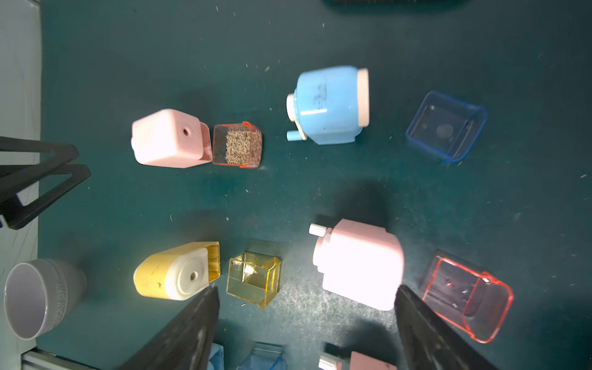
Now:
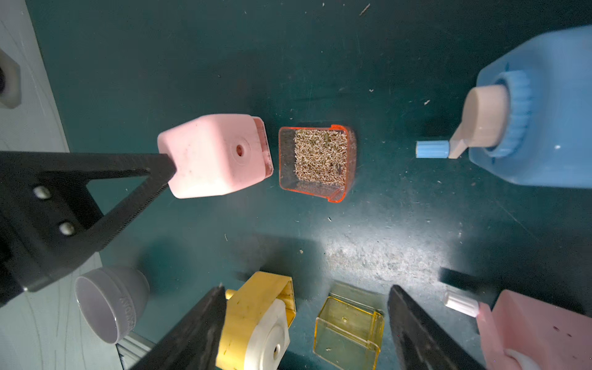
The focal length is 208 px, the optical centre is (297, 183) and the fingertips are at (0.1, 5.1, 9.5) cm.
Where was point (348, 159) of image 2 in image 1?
[257, 147]
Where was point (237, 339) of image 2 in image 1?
[163, 264]
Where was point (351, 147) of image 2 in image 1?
[259, 139]
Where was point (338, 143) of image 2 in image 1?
[251, 138]
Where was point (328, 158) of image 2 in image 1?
[245, 147]
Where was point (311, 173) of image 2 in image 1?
[235, 158]
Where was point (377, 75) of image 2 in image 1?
[273, 101]
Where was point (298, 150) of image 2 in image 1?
[228, 143]
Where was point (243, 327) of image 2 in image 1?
[168, 257]
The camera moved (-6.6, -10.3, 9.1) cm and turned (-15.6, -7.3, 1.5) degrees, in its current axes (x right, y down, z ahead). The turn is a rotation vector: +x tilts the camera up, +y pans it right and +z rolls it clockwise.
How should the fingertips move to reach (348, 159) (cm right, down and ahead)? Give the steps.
In image 1: (257, 147)
Lens distortion: small
Corrected for the turn = (257, 147) rotated by (15.6, 7.3, -1.5) degrees = (280, 86)
Parallax in y = 86 - 159 = -73 px
Pixels from centre = 86 - 183 = -97 px
Depth = (focal length * move down - pixels from centre * move ahead) / parallax = (208 * (-10.3) - (-97) * 9.1) / (-73) = (-2142.4 - (-882.7)) / (-73) = -1259.7 / (-73) = 17.3 cm
Right of the camera = (x - centre x) * depth / focal length = (348 - 297) * 17.3 / 208 = 4.2 cm
Down from the camera = (y - centre y) * depth / focal length = (159 - 183) * 17.3 / 208 = -2.0 cm
Offset = (right, down, depth) - fingertips = (4.2, -2.0, 17.3) - (0.1, 5.1, 9.5) = (4.1, -7.1, 7.8) cm
If I closed now, would that point be between the fingertips? no
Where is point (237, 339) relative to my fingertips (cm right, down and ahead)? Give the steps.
In image 1: (163, 264)
Lens distortion: small
Corrected for the turn = (163, 264) rotated by (15.6, 7.3, -1.5) degrees = (206, 203)
Parallax in y = 203 - 339 = -136 px
Pixels from centre = 203 - 183 = 20 px
Depth = (focal length * move down - pixels from centre * move ahead) / parallax = (208 * (-10.3) - 20 * 9.1) / (-136) = (-2142.4 - 182) / (-136) = -2324.4 / (-136) = 17.1 cm
Right of the camera ~ -4.9 cm
Down from the camera ~ 12.0 cm
Offset = (right, down, depth) - fingertips = (-4.9, 12.0, 17.1) - (0.1, 5.1, 9.5) = (-5.0, 6.9, 7.6) cm
If I closed now, would that point be between the fingertips? no
